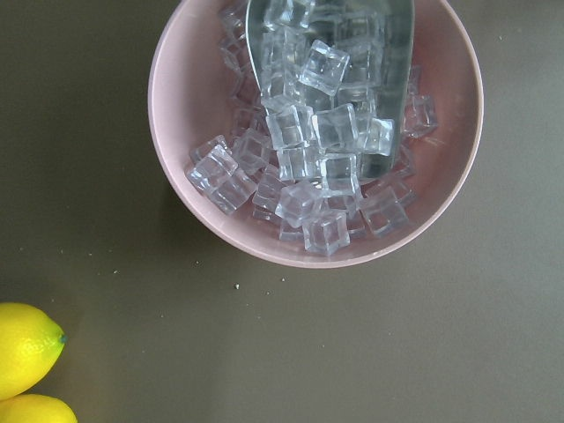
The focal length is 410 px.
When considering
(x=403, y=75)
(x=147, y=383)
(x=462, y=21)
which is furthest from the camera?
(x=462, y=21)

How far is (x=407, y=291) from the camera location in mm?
334

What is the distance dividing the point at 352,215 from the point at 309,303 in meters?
0.10

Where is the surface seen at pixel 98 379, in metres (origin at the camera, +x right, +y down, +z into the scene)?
(-0.147, 0.135, 0.324)

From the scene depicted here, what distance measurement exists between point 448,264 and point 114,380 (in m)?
0.29

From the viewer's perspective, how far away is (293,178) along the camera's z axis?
0.26m

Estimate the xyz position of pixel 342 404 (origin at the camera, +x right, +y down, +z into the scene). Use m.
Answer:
(0.048, 0.157, 0.328)

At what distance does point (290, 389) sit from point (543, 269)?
231 millimetres

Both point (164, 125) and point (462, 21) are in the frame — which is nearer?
point (164, 125)

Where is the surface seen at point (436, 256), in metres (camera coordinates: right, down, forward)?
(0.126, 0.038, 0.336)

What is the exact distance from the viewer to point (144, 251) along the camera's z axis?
331 mm

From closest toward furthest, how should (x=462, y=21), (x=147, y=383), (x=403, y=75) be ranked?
(x=403, y=75) → (x=147, y=383) → (x=462, y=21)

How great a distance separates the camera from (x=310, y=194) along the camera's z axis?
260 mm

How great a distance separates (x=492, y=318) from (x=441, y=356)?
0.173 feet

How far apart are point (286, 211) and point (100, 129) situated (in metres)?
0.18

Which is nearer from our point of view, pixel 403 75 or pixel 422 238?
pixel 403 75

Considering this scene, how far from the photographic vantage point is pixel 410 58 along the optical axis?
24.0cm

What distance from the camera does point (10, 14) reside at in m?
0.34

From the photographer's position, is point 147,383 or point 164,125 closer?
point 164,125

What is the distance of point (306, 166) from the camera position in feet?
0.83

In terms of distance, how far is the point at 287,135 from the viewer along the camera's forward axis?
25.3 cm

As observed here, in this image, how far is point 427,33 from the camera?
0.27m

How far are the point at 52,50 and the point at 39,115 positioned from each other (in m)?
0.06
